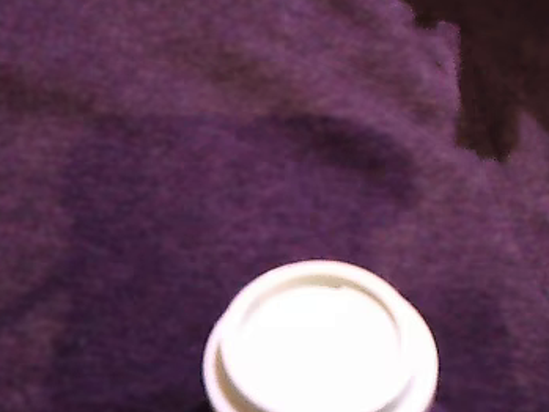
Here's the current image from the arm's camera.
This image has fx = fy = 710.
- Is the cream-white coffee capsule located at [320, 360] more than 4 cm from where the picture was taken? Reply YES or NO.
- YES
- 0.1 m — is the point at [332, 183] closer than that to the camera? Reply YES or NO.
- NO
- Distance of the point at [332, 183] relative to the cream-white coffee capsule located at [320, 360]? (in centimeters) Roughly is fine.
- Approx. 10 cm
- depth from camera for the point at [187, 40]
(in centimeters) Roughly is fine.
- Approx. 20 cm
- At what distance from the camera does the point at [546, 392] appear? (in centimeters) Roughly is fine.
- Approx. 17 cm
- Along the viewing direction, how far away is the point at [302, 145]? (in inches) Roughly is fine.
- Approx. 8 in
